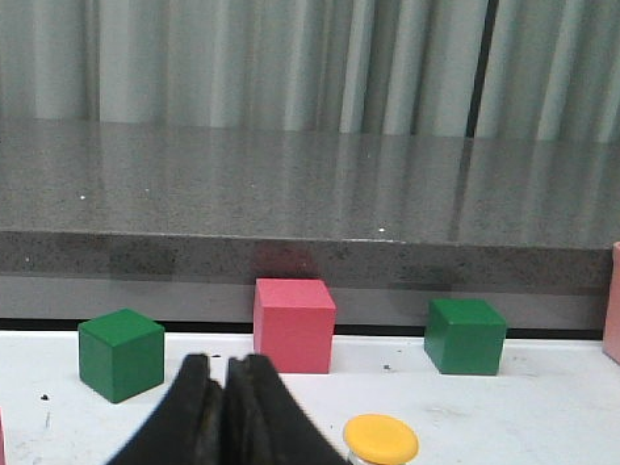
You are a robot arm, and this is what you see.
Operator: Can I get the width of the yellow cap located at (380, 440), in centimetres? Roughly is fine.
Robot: ~4 cm
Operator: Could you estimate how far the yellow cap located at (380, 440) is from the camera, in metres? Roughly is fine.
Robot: ~0.33 m
